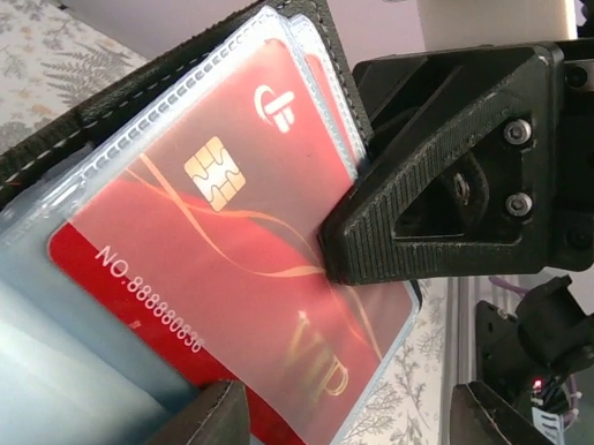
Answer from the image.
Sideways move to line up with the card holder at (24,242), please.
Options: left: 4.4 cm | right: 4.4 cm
left: 4.4 cm
